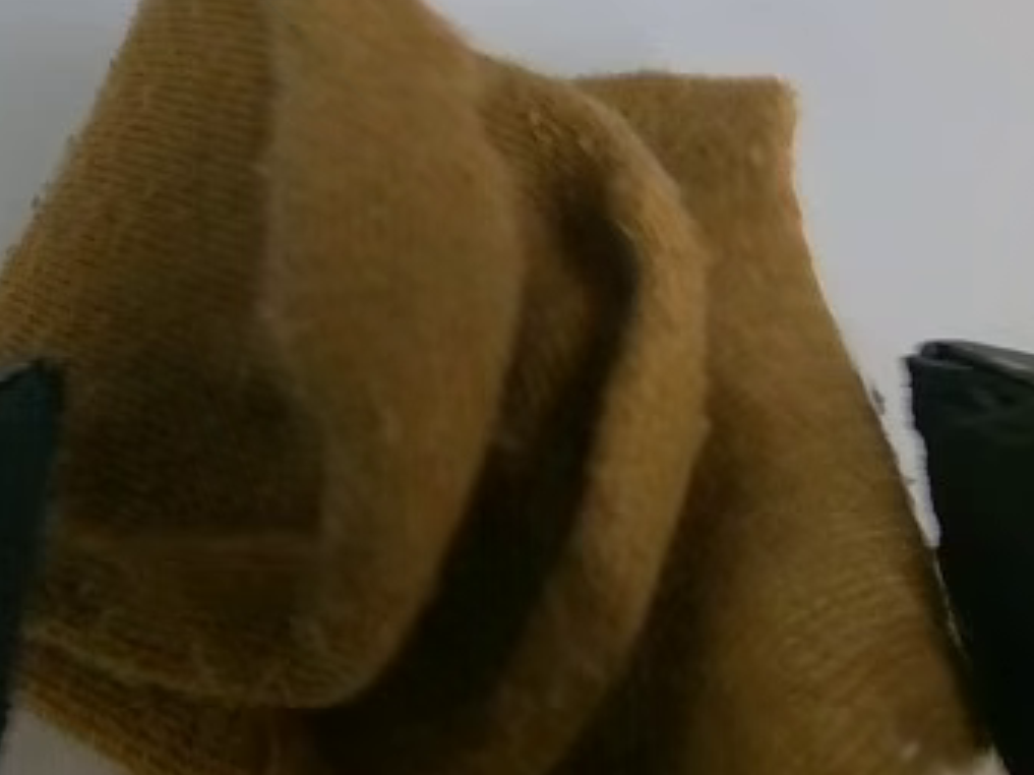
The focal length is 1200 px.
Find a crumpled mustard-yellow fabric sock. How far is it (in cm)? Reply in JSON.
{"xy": [434, 541], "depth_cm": 8.2}
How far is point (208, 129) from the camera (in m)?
0.10
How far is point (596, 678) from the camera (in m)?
0.08
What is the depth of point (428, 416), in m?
0.08
